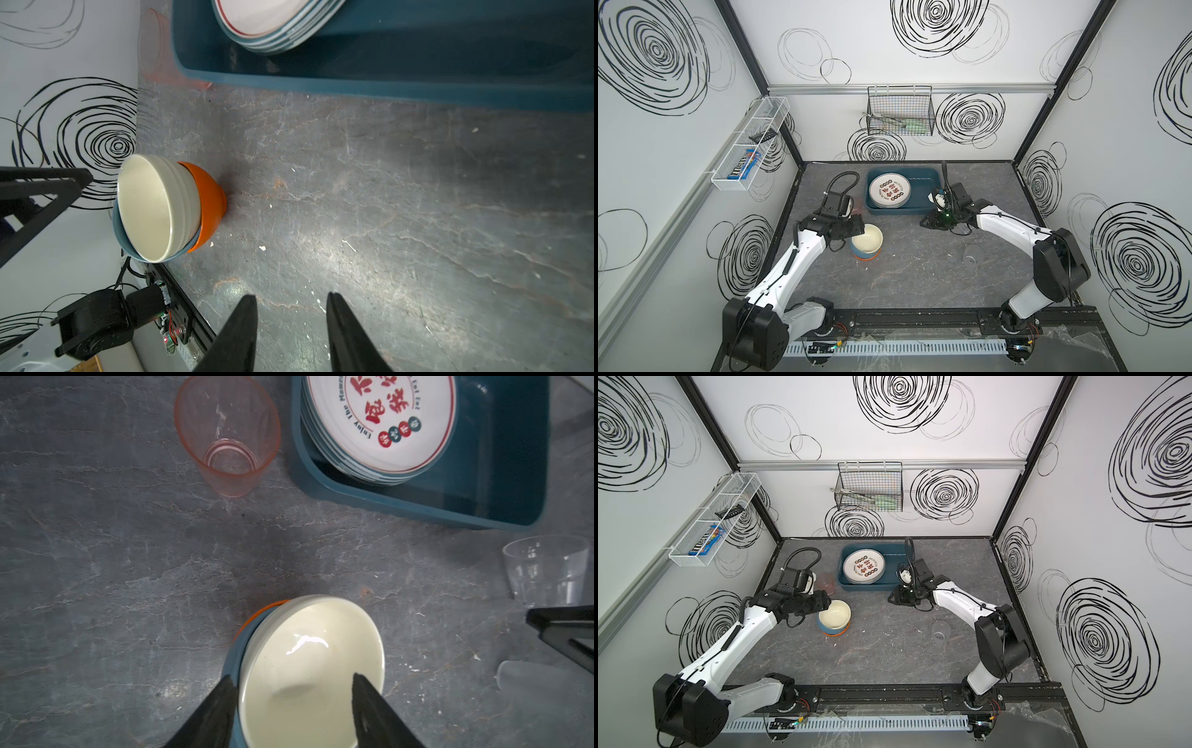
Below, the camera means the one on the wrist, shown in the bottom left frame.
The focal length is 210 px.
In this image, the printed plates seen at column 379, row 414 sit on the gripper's right.
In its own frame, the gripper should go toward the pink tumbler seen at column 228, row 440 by 7 centimeters to the left and 10 centimeters up.
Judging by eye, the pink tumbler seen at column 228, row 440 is 22 centimeters from the camera.
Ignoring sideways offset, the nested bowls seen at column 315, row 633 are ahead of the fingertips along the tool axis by 8 centimeters.
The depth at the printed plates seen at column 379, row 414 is 25 centimeters.
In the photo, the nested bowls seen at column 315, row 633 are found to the right of the gripper.
